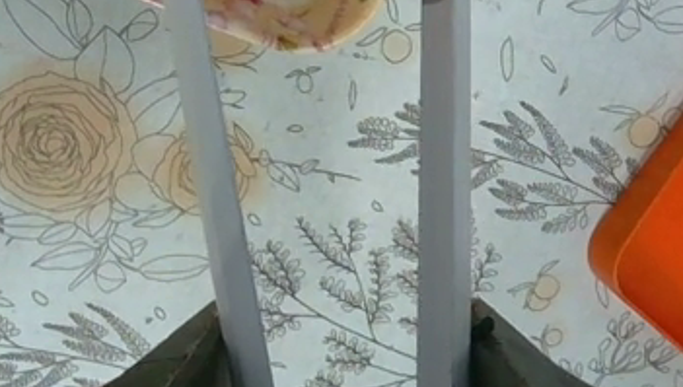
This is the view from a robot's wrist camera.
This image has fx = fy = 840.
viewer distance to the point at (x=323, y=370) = 27.3 centimeters
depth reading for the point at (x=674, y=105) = 27.1 centimeters
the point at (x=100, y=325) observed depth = 25.0 centimeters
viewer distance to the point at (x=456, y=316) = 12.2 centimeters
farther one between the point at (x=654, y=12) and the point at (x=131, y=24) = the point at (x=654, y=12)
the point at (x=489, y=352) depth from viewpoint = 11.6 centimeters
